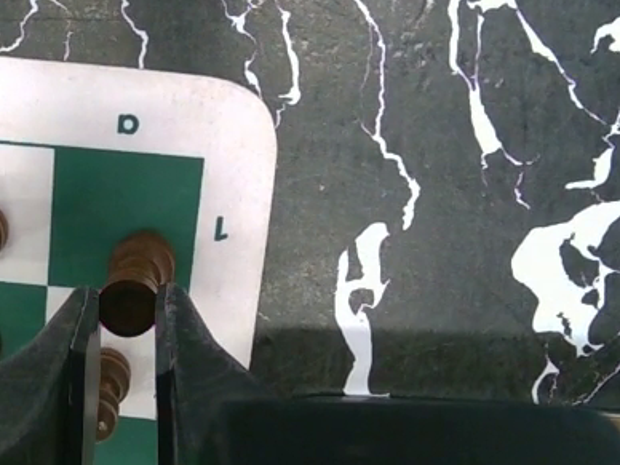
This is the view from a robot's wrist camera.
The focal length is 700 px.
Find the depth of pixel (617, 256). Use inches.
Answer:
7.8 inches
Guess how far pixel (285, 187) is from the lens. Use inches.
Answer:
7.0 inches
Report the depth value at the board at (240, 176). Use inches.
Answer:
6.8 inches
i need the depth for pixel (23, 288)
Use inches.
Answer:
6.7 inches
With pixel (240, 219) as zero, what's the depth of pixel (595, 379)? Use inches.
Answer:
1.3 inches
the depth at pixel (544, 42)? Use inches.
Answer:
7.0 inches
What distance separates pixel (544, 42) from the board at (240, 176)? Use inches.
Answer:
3.1 inches
